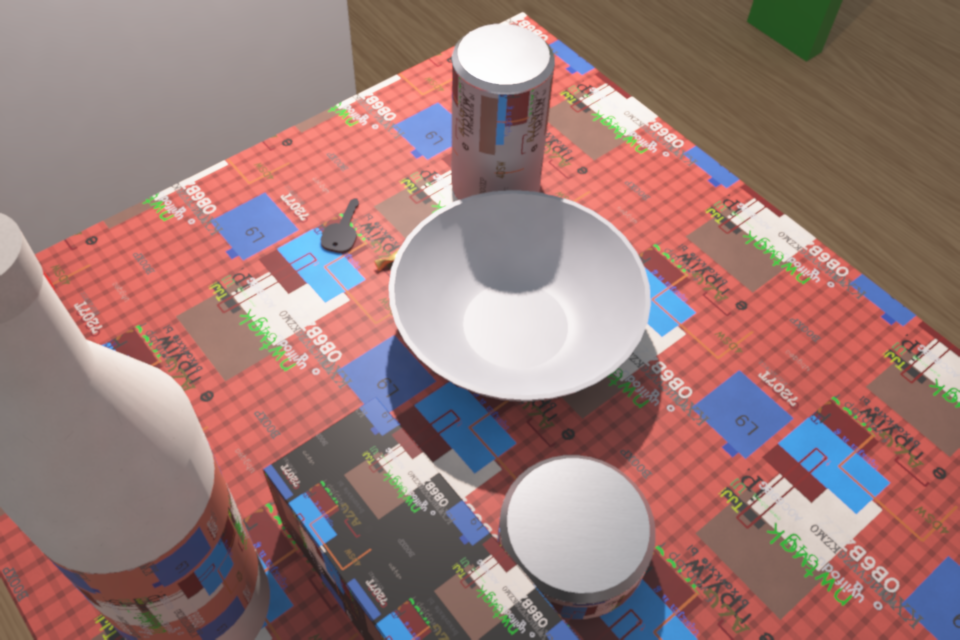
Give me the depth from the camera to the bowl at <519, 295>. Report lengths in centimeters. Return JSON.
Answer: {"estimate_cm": 62.7}
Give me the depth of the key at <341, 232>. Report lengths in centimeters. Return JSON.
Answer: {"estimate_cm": 65.5}
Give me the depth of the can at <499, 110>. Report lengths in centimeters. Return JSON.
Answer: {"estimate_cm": 58.6}
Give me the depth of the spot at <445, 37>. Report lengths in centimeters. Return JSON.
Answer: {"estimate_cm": 205.6}
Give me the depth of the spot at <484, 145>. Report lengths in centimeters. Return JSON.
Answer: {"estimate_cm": 61.3}
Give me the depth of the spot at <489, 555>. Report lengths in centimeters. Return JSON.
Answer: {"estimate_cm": 45.1}
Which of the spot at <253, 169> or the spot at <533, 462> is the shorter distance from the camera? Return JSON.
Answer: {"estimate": "spot at <533, 462>"}
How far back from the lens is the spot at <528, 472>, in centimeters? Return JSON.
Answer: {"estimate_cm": 51.9}
